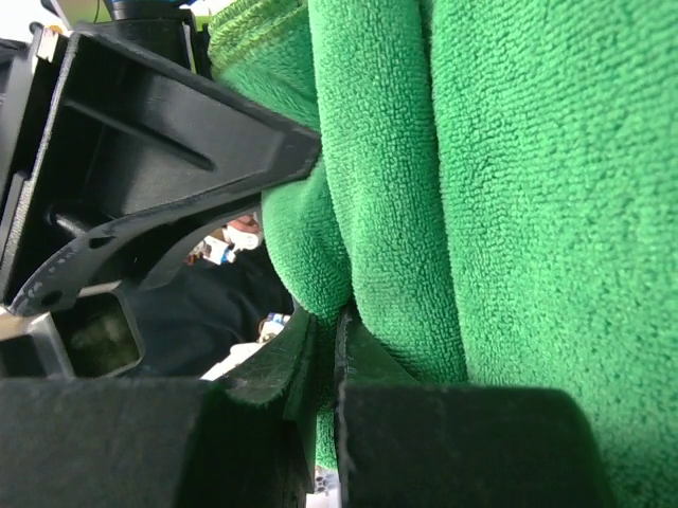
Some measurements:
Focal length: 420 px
Q1. Please give distance of the point at (x=14, y=327) from the point at (x=218, y=216). Answer in millimetres. A rough figure will do. Leave out the unit.
A1. 103

Q2. Report the depth value at the point at (x=231, y=147). Answer in millimetres. A rough figure will do. Leave out the unit.
A2. 127

Q3. Depth check: is the point at (x=14, y=327) in front of the point at (x=540, y=76) from the camera's point of view? Yes or no?
A3. no

Q4. Which is closest to the camera between the point at (x=122, y=76) and the point at (x=218, y=216)?
A4. point at (x=122, y=76)

Q5. The point at (x=224, y=312) and the point at (x=524, y=394): distance, in millimetres? A rough figure will do. Leave out the unit.
A5. 1067

Q6. does the point at (x=524, y=394) exceed 50 millimetres in distance from the camera
Yes or no?
A6. no

Q7. Depth to the point at (x=224, y=312), please. Answer in millimetres. A rough figure will do. Leave out the unit.
A7. 1041

Q8. If you measured straight from the point at (x=122, y=76) to the point at (x=231, y=147) with a ruler, what would you get, in millimetres? A rough figure will do. Leave out the unit.
A8. 45

